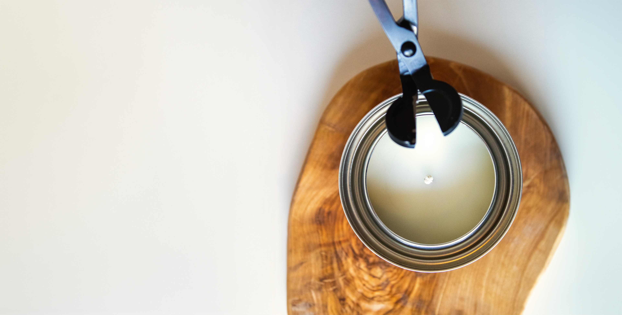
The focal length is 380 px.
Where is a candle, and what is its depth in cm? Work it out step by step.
Location: (431, 184)
Edges: (369, 200), (494, 167)
Apparent size = √((494 − 369)² + (200 − 167)²) = 129 px
Actual size ≈ 6.5 cm
Depth = focal length × actual size ÷ apparent size = 380 × 6.5 ÷ 129 = 19.1 cm
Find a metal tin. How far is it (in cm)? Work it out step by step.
Location: (407, 247)
Edges: (341, 197), (522, 187)
Apparent size = √((522 − 341)² + (197 − 187)²) = 181 px
Actual size ≈ 8.9 cm
Depth = focal length × actual size ÷ apparent size = 380 × 8.9 ÷ 181 = 18.7 cm
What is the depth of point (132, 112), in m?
0.20
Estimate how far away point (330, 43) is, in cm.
23.3
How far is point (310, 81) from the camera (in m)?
0.23
